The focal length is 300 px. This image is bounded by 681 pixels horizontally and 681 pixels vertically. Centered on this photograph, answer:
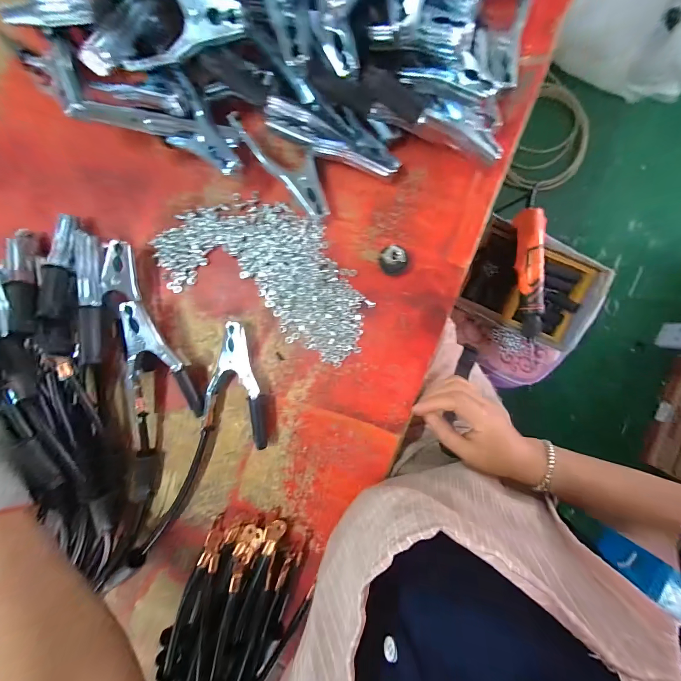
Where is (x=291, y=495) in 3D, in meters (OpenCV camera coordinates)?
(-0.060, 0.188, 0.359)

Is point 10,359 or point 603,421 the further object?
point 603,421

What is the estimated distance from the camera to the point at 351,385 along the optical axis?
34.6cm

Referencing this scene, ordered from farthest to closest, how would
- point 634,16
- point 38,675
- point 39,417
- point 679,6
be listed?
point 679,6
point 634,16
point 39,417
point 38,675

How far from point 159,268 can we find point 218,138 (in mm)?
161

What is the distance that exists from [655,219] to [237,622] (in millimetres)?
1589

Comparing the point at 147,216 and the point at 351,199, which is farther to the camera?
the point at 147,216

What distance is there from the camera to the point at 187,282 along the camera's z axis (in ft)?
1.175

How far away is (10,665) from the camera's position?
0.239m

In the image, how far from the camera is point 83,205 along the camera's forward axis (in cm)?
39.3

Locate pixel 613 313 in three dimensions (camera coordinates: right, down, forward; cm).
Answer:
(100.2, -9.8, 109.1)

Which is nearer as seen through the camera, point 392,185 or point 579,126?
point 392,185

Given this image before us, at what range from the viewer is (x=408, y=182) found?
1.077 ft

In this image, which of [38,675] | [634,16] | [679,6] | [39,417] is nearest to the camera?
[38,675]

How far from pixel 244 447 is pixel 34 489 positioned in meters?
0.231

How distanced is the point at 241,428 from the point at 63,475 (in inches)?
7.87

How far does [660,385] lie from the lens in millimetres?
1046

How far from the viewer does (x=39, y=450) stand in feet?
1.049

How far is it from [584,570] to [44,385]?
49.7 cm

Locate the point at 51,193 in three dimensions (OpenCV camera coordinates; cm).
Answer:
(-37.9, -19.3, 39.0)

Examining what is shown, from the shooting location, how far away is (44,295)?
29.6cm

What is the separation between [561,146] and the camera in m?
1.071

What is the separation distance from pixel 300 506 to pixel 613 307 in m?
1.321
